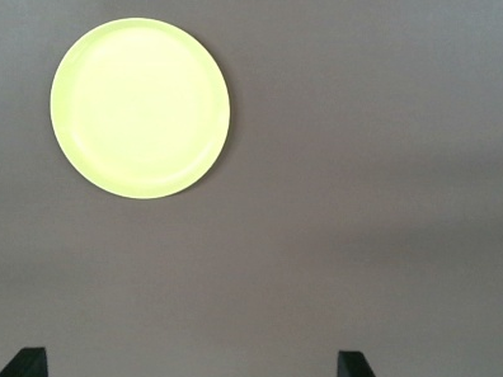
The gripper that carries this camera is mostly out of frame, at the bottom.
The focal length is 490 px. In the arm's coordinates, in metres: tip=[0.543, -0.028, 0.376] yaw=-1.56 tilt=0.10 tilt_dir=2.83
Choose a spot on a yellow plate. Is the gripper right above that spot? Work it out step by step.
Yellow plate: pixel (139, 100)
Spot straight below the gripper: (228, 166)
Error right in the picture ≈ -0.092 m
Error up in the picture ≈ 0.070 m
Picture right, in the arm's axes = (cos(yaw), sin(yaw)) = (cos(-1.56), sin(-1.56)) = (0.011, -1.000)
Picture up, in the arm's axes = (-sin(yaw), cos(yaw)) = (1.000, 0.011)
Move = error right × picture right + error up × picture up = -0.092 × (0.011, -1.000) + 0.070 × (1.000, 0.011) = (0.069, 0.093) m
Target = tip + move = (0.543, -0.028) + (0.069, 0.093) = (0.612, 0.065) m
Length of the move = √(0.069² + 0.093²) = 0.116 m
Lined up (within 0.02 m)? 0.116 ≥ 0.02, so no
